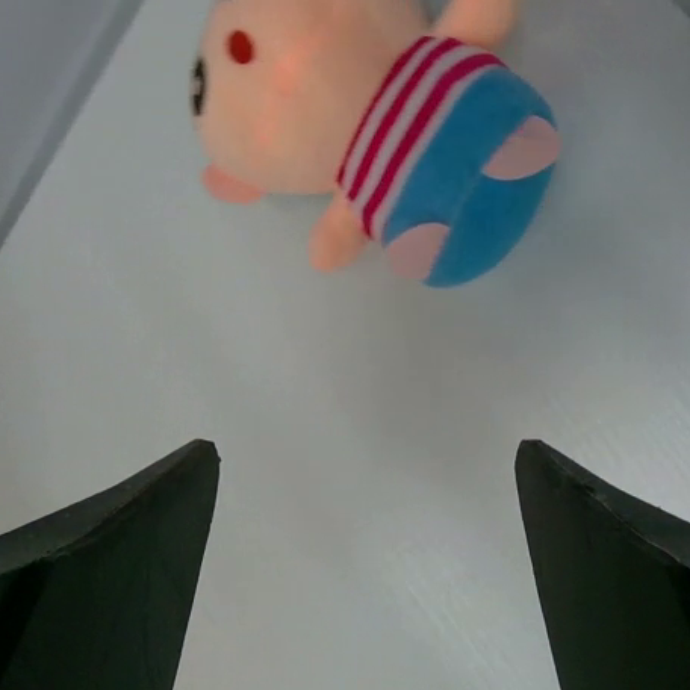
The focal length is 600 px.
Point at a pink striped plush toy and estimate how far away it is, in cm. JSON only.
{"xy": [366, 105], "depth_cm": 21.4}
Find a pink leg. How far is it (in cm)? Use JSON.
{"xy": [530, 150], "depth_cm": 20.5}
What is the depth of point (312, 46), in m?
0.202
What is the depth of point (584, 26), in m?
0.242
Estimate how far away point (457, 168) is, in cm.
20.1
